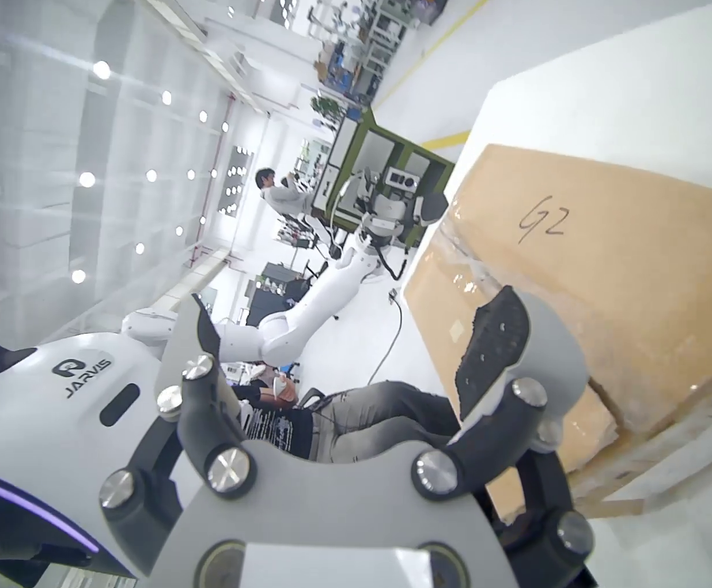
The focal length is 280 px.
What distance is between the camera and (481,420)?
0.223 ft

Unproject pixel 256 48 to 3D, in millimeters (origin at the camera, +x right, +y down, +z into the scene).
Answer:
(-2121, -5193, 5300)

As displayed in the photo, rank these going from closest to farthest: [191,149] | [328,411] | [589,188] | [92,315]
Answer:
[589,188] → [328,411] → [92,315] → [191,149]

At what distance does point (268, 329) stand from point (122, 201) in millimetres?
5598

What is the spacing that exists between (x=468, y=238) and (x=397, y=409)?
875mm

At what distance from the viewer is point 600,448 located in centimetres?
15.2

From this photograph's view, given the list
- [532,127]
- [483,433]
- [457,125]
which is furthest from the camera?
[457,125]

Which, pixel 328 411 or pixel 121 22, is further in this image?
pixel 121 22

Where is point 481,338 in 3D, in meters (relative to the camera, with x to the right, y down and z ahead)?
(0.040, 0.015, 0.089)

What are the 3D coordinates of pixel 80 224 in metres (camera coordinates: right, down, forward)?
(-4.218, -1.048, 3.806)

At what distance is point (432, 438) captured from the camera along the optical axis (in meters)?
0.930

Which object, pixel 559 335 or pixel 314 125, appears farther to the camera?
pixel 314 125

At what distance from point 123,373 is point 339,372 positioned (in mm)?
2707

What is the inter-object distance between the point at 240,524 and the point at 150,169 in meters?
6.478

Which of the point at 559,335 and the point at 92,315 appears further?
the point at 92,315

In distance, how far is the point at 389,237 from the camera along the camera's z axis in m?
0.515

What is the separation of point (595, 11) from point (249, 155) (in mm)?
6706

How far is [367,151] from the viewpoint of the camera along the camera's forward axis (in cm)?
187.5

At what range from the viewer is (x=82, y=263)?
13.232ft

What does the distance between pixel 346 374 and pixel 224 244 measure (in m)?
5.367

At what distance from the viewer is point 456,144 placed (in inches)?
81.45

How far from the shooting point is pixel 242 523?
52 millimetres

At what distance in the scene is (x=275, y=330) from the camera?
65.4 cm
